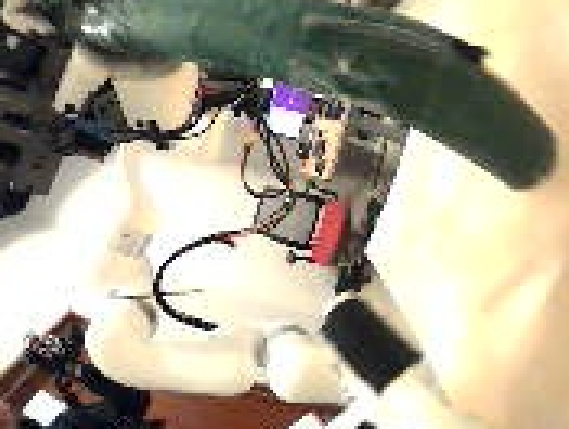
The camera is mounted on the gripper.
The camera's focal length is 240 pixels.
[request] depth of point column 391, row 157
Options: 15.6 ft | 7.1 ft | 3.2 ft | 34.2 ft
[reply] 7.1 ft
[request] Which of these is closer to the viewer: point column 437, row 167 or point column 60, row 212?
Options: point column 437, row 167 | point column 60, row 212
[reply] point column 437, row 167
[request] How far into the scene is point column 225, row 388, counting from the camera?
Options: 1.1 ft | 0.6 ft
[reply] 1.1 ft
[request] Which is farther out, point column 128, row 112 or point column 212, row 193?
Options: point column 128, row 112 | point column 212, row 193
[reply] point column 212, row 193
